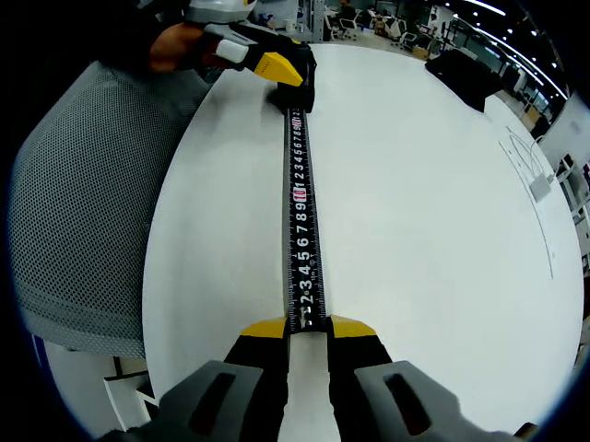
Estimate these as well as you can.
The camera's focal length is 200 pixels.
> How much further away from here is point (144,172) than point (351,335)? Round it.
The gap is 0.09 metres.
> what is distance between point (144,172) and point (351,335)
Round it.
That's roughly 0.27 metres.
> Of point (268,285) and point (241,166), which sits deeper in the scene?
I think point (241,166).
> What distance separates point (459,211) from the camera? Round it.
Point (459,211) sits about 0.16 metres away.
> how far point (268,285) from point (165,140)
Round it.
The distance is about 0.25 metres.
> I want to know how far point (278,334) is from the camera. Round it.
Looks like 0.08 metres.
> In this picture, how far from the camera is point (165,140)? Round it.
Somewhere near 0.21 metres.
